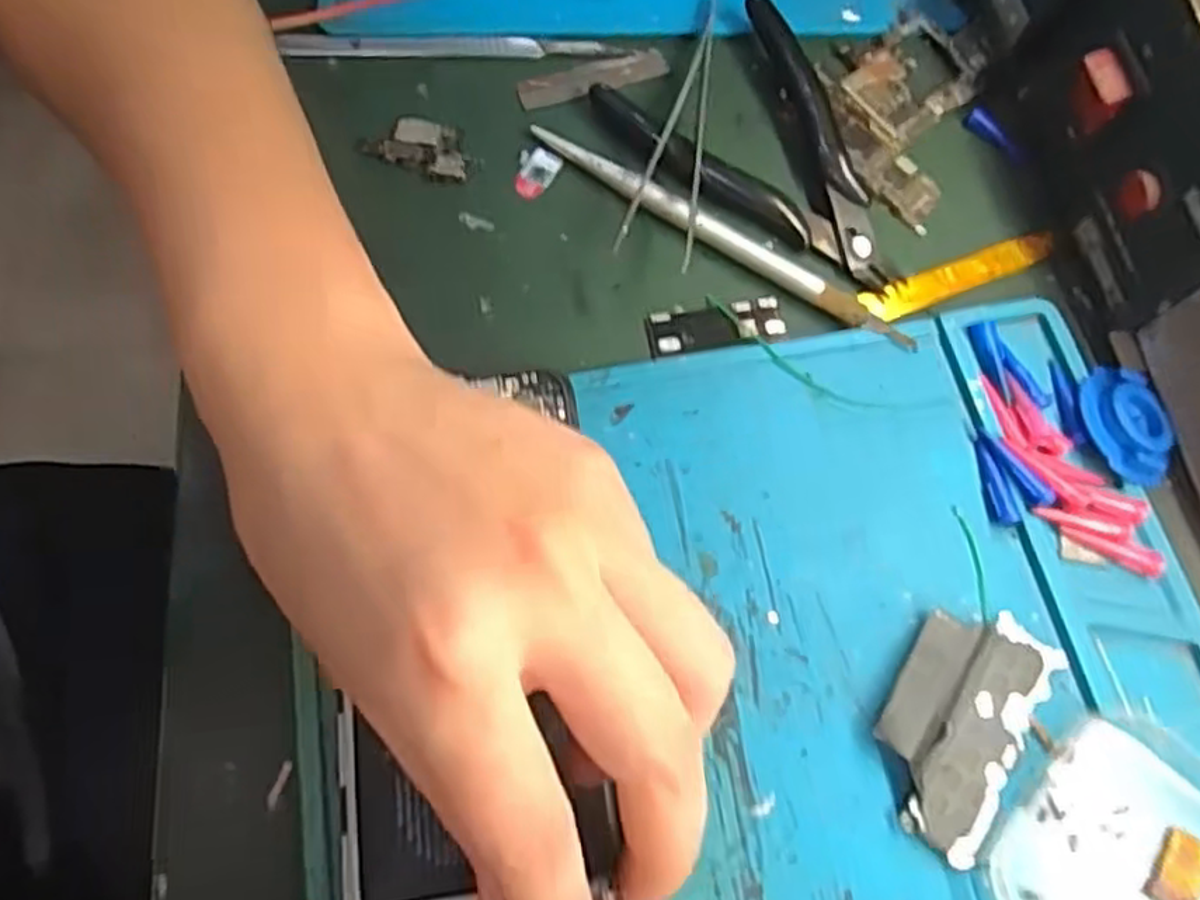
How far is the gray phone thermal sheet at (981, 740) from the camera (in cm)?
23.6
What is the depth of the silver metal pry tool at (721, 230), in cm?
29.7
